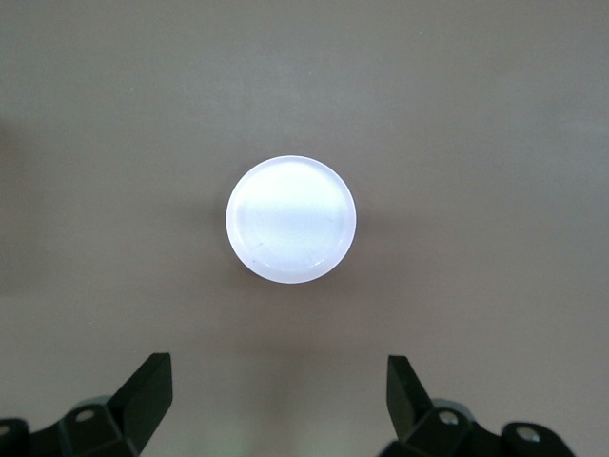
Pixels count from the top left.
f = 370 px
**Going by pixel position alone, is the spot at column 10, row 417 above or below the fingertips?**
Below.

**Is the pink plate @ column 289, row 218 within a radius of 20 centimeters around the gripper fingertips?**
No.

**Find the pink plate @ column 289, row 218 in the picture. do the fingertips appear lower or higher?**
Lower.

